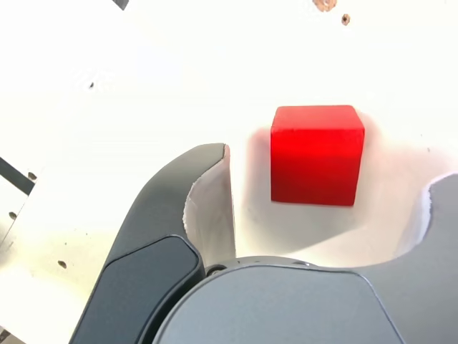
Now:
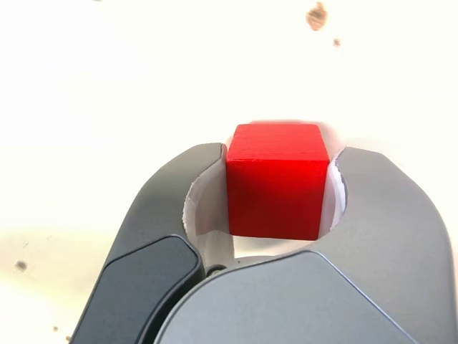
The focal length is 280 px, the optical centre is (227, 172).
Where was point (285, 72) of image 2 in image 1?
[297, 55]
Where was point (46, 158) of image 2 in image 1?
[80, 158]
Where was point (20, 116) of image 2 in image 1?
[57, 121]
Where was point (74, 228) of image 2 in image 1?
[108, 225]
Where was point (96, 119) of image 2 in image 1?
[124, 117]
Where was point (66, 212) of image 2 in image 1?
[100, 209]
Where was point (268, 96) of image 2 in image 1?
[283, 80]
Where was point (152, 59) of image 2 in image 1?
[172, 56]
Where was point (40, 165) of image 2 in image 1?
[76, 166]
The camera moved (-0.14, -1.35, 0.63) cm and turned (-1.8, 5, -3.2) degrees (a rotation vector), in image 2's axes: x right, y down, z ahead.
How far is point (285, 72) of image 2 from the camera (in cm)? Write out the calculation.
Same point in image 1: (297, 55)
Lens distortion: small
With the camera's turn undone = (297, 55) rotated by (1.8, -5, 3.2) degrees = (279, 50)
Parallax in y = 50 - 72 = -22 px
Pixels from centre = 50 - 172 = -122 px
Depth = (focal length * move down - pixels from centre * move ahead) / parallax = (280 * (-1.35) - (-122) * 0.63) / (-22) = (-378 - (-76.86)) / (-22) = -301.14 / (-22) = 13.7 cm
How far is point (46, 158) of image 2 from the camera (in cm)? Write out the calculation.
Same point in image 1: (80, 158)
Lens distortion: small
With the camera's turn undone = (80, 158) rotated by (1.8, -5, 3.2) degrees = (48, 139)
Parallax in y = 139 - 158 = -19 px
Pixels from centre = 139 - 172 = -33 px
Depth = (focal length * move down - pixels from centre * move ahead) / parallax = (280 * (-1.35) - (-33) * 0.63) / (-19) = (-378 - (-20.79)) / (-19) = -357.21 / (-19) = 18.8 cm
